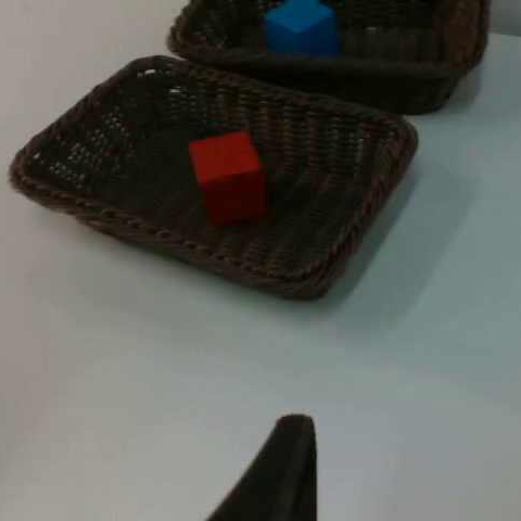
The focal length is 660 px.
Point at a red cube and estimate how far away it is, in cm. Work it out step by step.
Position in the image: (228, 167)
Edges: (219, 135), (241, 219)
Size in the image = √((241 - 219)² + (219 - 135)²) = 87 px
True size ≈ 6.8 cm
Distance from the camera = focal length · true size / size in the image = 660 · 6.8 / 87 = 51.6 cm
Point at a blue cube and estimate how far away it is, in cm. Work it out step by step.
Position in the image: (303, 26)
Edges: (265, 28), (337, 28)
Size in the image = 337 - 265 = 72 px
True size ≈ 6.9 cm
Distance from the camera = focal length · true size / size in the image = 660 · 6.9 / 72 = 63.2 cm
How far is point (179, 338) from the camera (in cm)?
48.4
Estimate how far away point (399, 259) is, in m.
0.521
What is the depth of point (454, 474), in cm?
40.5
